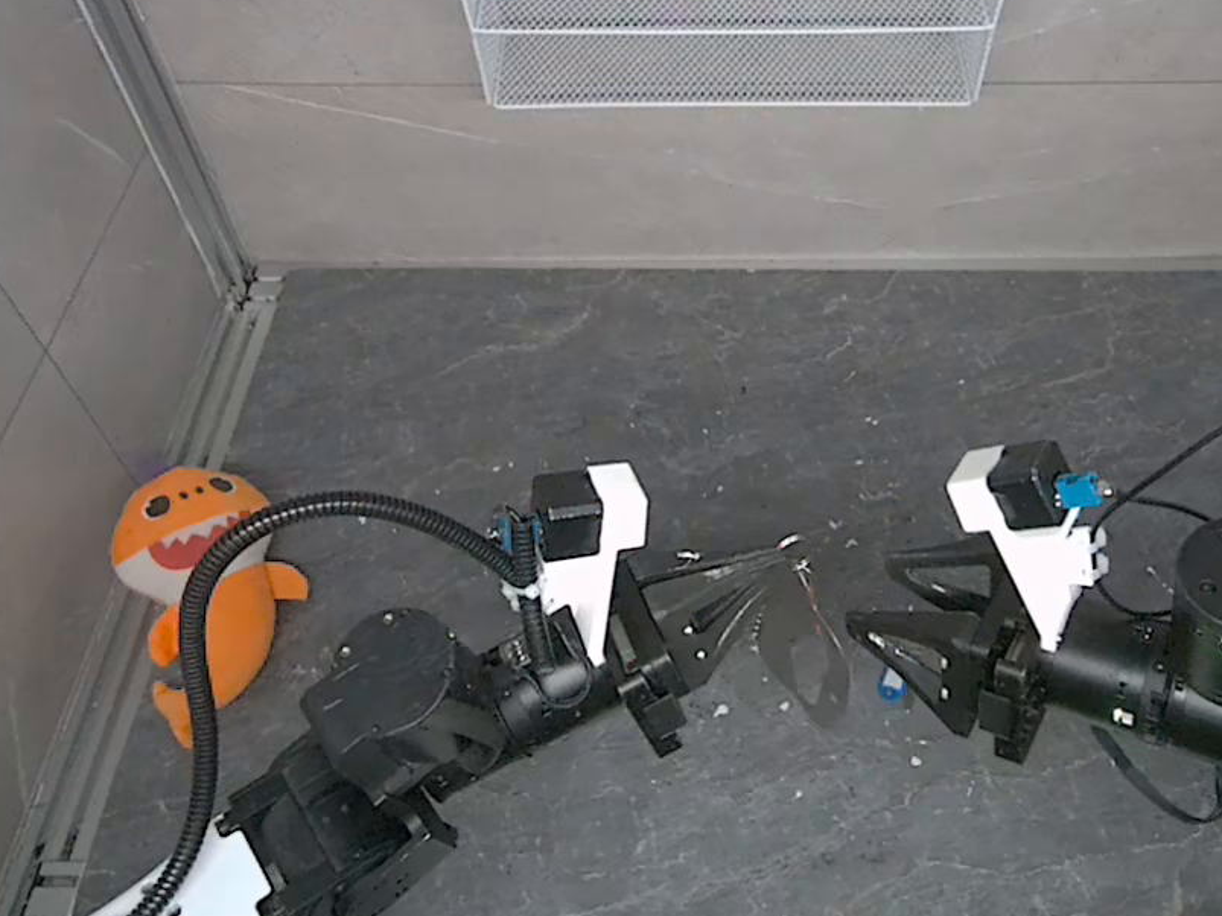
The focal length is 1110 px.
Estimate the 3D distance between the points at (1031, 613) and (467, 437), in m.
0.700
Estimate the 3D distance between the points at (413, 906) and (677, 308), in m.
0.623
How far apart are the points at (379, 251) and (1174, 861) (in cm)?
97.7
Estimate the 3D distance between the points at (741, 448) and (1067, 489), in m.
0.608
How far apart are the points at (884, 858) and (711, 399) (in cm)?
46.0
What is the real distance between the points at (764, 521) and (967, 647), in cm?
52.6
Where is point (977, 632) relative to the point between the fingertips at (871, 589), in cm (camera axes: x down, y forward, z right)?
0.3, -8.0, 3.8
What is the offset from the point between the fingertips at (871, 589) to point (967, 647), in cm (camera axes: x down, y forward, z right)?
1.0, -8.2, 3.3
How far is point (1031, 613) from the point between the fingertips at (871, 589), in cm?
10.5
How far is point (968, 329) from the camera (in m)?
1.181
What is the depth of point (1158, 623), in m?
0.513
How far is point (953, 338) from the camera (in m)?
1.172
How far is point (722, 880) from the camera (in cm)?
83.2
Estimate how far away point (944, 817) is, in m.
0.857
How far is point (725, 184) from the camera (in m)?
1.179
